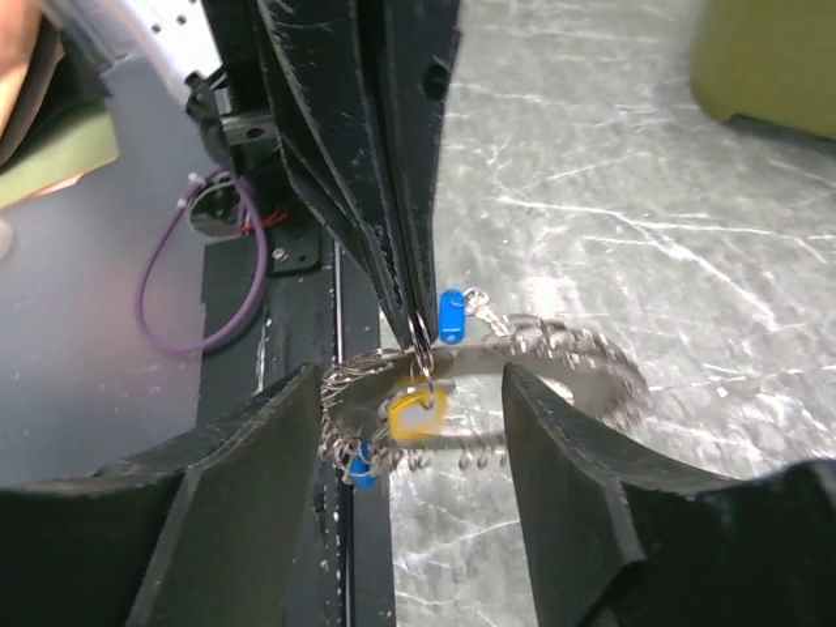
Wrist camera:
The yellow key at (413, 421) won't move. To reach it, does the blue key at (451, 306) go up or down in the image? Down
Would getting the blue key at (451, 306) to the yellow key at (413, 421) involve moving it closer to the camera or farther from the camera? Closer
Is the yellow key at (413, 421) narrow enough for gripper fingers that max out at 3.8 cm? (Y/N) Y
